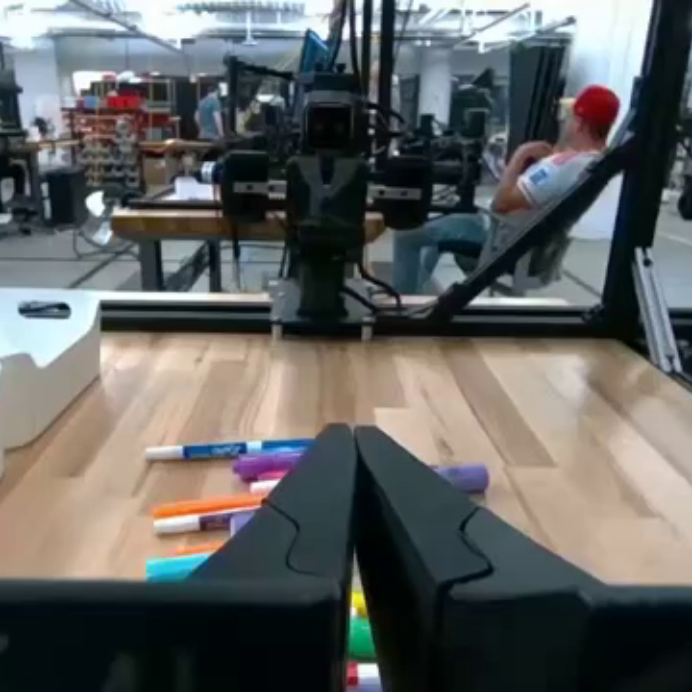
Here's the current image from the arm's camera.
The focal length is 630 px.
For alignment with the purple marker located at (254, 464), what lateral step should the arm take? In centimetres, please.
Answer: left: 4.7
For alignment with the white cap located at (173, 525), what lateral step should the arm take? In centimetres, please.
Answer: left: 9.3
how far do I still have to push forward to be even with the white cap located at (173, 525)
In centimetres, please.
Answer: 23.7
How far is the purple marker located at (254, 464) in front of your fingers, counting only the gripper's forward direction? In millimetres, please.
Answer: 302
